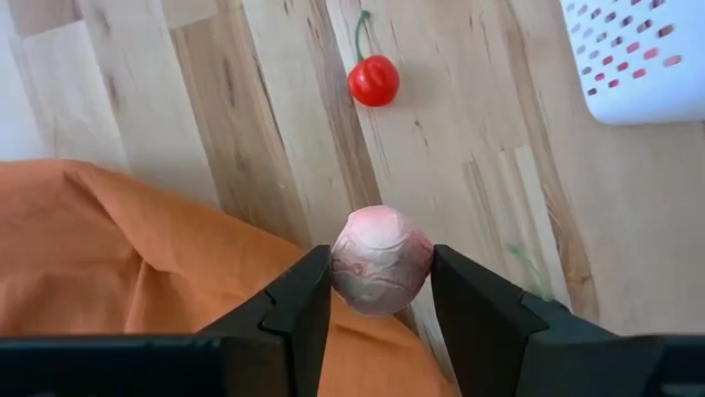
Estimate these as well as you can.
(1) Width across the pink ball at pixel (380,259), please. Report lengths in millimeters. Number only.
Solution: 28
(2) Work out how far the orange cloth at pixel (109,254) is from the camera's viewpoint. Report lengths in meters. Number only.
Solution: 0.193
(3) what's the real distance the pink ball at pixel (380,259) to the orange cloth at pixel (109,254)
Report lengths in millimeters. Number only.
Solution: 171
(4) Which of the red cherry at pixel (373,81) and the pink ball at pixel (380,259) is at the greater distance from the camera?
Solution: red cherry
